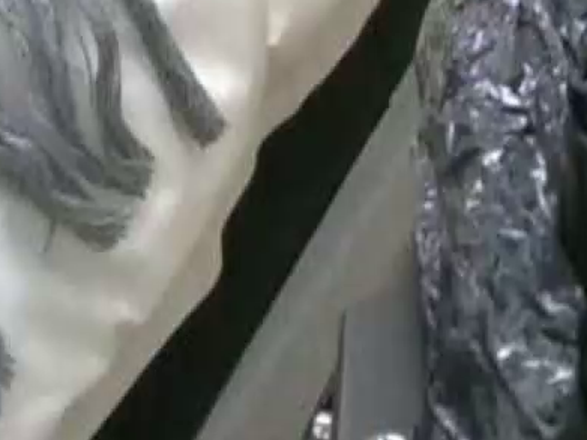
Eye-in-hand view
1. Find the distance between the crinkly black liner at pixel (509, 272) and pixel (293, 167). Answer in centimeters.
44.2
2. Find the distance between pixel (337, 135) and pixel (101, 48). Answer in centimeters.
29.3
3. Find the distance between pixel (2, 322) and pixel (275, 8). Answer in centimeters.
22.4
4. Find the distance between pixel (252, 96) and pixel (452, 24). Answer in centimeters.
28.6
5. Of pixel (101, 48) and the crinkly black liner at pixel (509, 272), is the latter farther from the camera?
No.
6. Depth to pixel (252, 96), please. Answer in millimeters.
408
